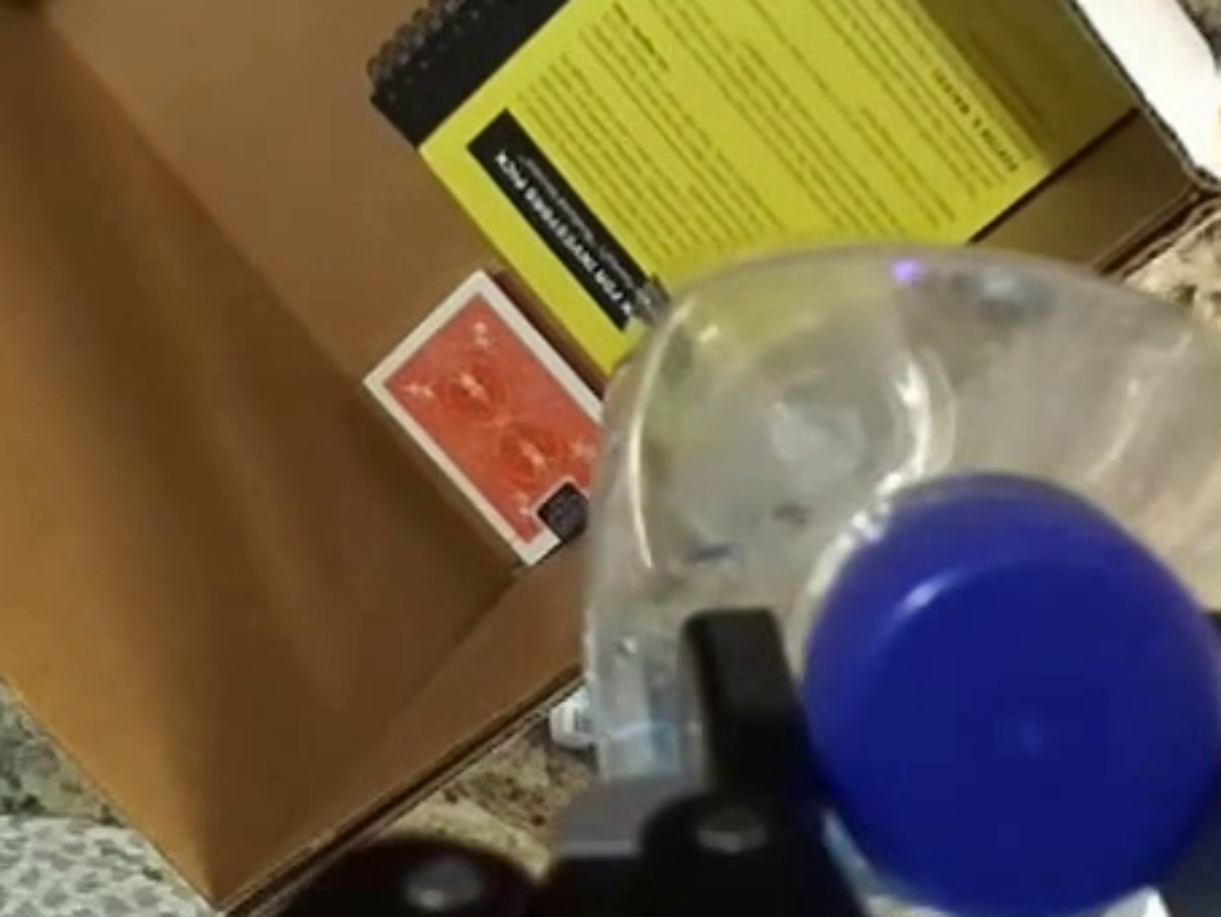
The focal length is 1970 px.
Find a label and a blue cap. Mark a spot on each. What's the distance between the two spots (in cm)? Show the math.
Label: at (818, 73), depth ≈ 60.8 cm
Blue cap: at (1009, 657), depth ≈ 14.8 cm
Gap in the image plane ≈ 16.3 cm
Depth gap = 60.8 − 14.8 = 46.0 cm
Total distance = √(gap in the image plane² + depth gap²) = √(16.3² + 46.0²) = 48.8 cm
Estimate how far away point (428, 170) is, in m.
0.69
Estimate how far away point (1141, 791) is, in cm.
14.8
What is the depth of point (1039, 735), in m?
0.15
